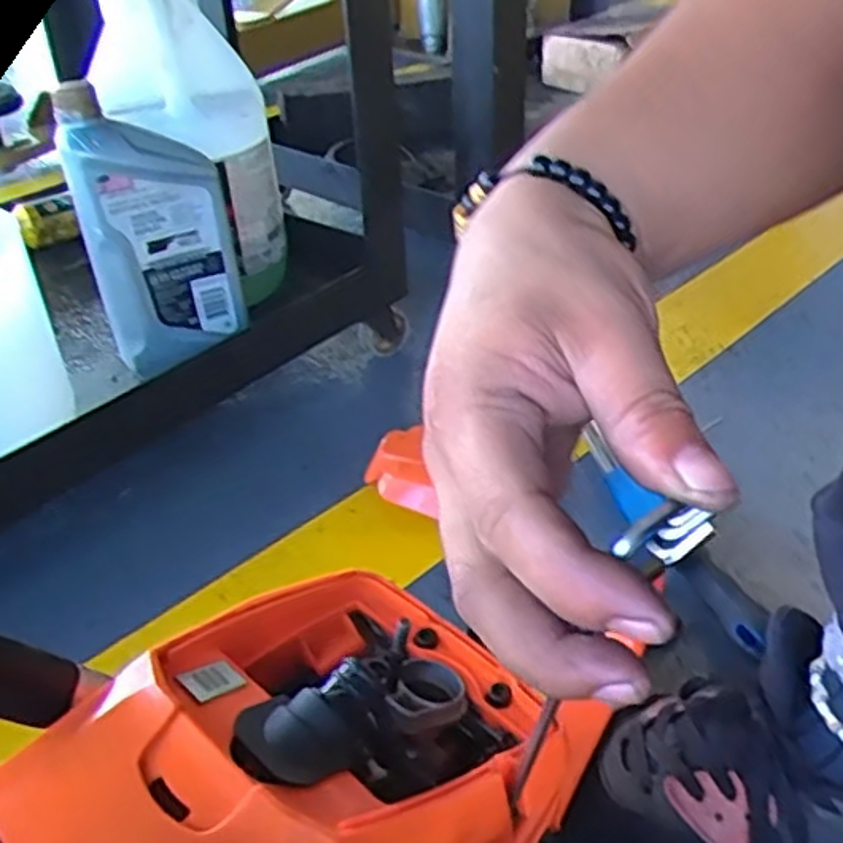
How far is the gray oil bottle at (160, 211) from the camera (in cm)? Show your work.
Opposite edges: (85, 79), (167, 370)
True span: about 23.5 cm
Span in the image = sqrt((167 - 85)^2 + (370 - 79)^2) = 302 px
Focal length: about 890 px
Depth = focal length * true span / span in the image = 890 * 23.5 / 302 = 69.3 cm
